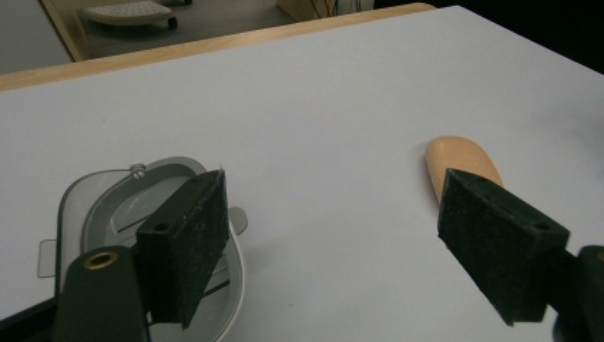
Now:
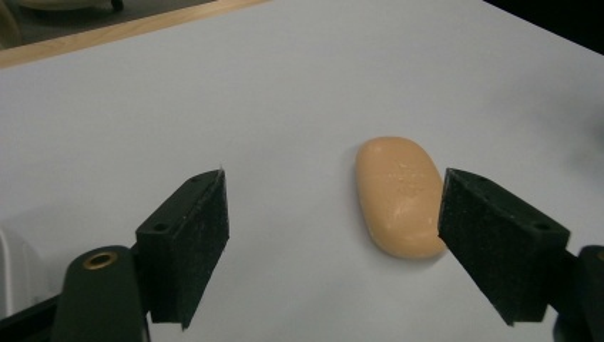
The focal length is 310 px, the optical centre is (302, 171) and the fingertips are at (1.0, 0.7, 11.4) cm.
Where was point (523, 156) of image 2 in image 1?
[564, 164]
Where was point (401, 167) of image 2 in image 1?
[461, 162]
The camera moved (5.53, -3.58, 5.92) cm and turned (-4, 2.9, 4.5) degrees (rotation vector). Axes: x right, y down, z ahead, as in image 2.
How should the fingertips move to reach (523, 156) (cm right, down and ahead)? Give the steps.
Match in image 1: (564, 164)
Lens distortion: small
Without the rotation = (564, 164) rotated by (4, -2.9, -4.5) degrees = (538, 124)
Disparity in y = 124 - 156 = -32 px
Pixels from centre = 124 - 171 = -47 px
Depth = (focal length × move down - pixels from centre × move ahead) / disparity = (310 × (-3.58) - (-47) × 5.92) / (-32) = (-1109.8 - (-278.24)) / (-32) = -831.56 / (-32) = 26.0 cm
Right of the camera ≈ 18.8 cm
Down from the camera ≈ -1.3 cm
Offset = (right, down, depth) - fingertips = (18.8, -1.3, 26.0) - (1.0, 0.7, 11.4) = (17.8, -2.0, 14.6) cm
Would the fingertips close on that exact spot? no
